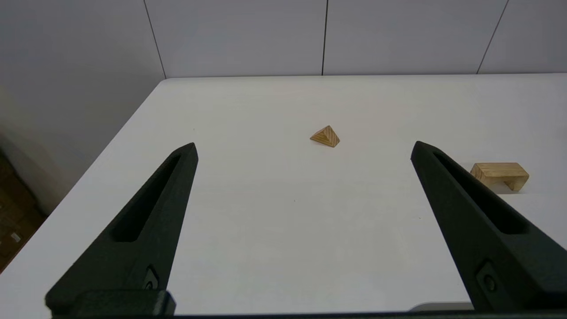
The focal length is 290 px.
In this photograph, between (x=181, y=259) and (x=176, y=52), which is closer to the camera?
(x=181, y=259)

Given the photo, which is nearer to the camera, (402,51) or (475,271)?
(475,271)

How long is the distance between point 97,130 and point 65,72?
174 mm

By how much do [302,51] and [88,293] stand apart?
2.273ft

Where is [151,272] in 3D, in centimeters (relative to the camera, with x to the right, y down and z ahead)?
(-3.5, 2.8, 7.3)

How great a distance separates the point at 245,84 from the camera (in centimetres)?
67.5

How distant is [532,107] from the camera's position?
0.585 meters

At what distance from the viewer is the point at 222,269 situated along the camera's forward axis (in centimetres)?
31.0

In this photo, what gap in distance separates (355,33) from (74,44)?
26.01 inches

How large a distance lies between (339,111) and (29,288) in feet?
1.704

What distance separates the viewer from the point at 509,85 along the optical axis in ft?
2.171

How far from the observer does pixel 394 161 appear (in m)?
0.451

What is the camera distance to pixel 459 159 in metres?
0.455

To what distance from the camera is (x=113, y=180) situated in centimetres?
41.9

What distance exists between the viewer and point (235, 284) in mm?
297

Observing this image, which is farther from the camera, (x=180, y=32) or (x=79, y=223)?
(x=180, y=32)

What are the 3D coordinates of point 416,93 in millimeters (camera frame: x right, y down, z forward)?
(286, -155, 633)
